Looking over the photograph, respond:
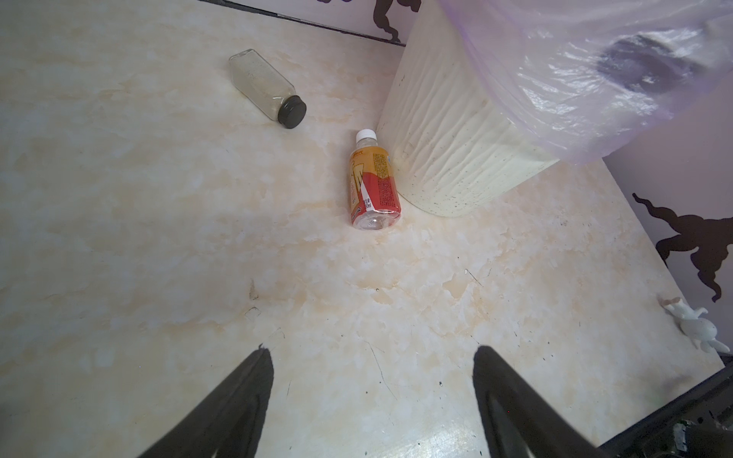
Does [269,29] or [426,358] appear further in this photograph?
[269,29]

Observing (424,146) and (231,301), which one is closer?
(231,301)

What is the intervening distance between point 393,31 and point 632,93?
1.663 feet

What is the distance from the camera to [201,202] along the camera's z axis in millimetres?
290

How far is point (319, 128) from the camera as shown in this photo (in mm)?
386

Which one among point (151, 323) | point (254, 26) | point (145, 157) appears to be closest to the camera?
point (151, 323)

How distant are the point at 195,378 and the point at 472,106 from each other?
34.3 cm

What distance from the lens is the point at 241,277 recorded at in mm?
274

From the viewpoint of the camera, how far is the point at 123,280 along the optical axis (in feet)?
0.791

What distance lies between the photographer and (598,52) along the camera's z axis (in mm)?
168

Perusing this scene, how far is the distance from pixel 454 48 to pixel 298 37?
0.342 metres

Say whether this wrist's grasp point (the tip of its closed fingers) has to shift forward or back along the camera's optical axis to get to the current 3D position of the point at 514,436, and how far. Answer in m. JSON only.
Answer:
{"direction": "back", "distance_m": 0.018}

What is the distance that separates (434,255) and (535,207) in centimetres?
24.9

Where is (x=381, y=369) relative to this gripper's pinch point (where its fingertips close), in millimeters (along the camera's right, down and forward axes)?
(14, 103, 187)

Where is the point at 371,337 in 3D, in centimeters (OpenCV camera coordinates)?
(0.3, 12.5, 29.2)

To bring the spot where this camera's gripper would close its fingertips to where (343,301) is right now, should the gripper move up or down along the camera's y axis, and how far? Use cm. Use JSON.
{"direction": "down", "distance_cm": 3.7}

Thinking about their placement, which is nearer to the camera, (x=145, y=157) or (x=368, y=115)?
(x=145, y=157)

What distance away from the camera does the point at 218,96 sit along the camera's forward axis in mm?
351

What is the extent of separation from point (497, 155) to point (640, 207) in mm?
690

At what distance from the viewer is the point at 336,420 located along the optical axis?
0.823 ft

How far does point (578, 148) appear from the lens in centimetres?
21.7

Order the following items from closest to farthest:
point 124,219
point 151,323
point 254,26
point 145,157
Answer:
point 151,323
point 124,219
point 145,157
point 254,26

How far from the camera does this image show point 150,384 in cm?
21.9

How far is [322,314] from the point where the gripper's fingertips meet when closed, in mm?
202

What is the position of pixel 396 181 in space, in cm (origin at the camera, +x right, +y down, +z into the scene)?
(3.9, -5.5, 37.7)

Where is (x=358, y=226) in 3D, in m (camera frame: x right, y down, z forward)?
(-0.014, 0.006, 0.330)
